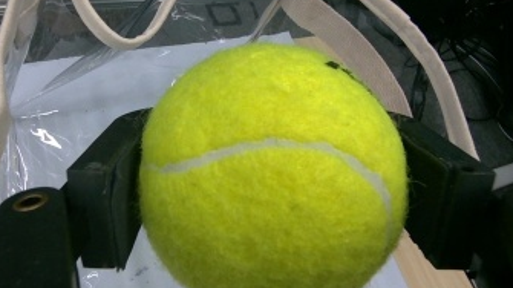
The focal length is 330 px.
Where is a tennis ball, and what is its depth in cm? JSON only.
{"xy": [273, 175], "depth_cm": 6.0}
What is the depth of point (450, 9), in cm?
141.2
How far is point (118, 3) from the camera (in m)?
1.203
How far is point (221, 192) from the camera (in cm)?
6.2
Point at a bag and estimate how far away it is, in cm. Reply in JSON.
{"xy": [86, 62], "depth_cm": 35.4}
